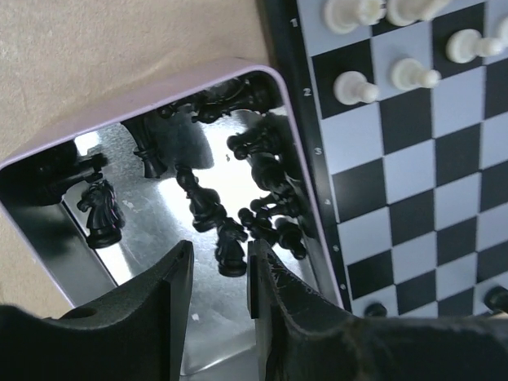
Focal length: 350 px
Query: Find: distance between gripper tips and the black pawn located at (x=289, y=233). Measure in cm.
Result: Roughly 7.0 centimeters.
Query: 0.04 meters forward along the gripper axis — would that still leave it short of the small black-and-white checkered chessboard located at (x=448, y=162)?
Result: Yes
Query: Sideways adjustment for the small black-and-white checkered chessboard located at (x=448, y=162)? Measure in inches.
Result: Just about 5.0 inches to the right.
